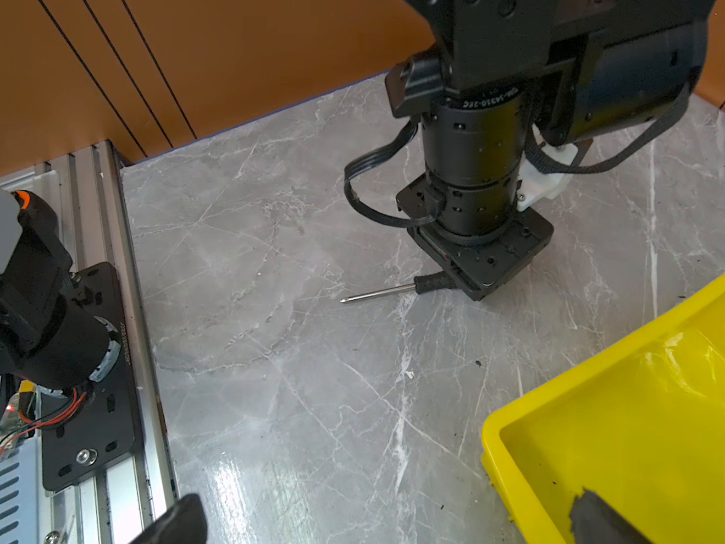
how far in front of the tool tip is the screwdriver, along the approach
A. 49.3 cm B. 25.3 cm
B
Which way is the screwdriver from the gripper, left or right?
A. left B. right
B
